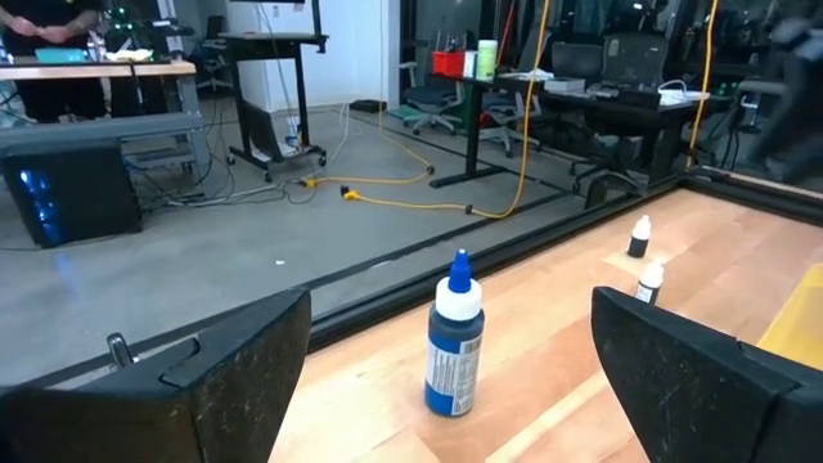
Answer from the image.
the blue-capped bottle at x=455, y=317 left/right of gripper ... right
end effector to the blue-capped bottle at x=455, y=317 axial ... 11.7 cm
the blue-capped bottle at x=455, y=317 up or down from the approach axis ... down
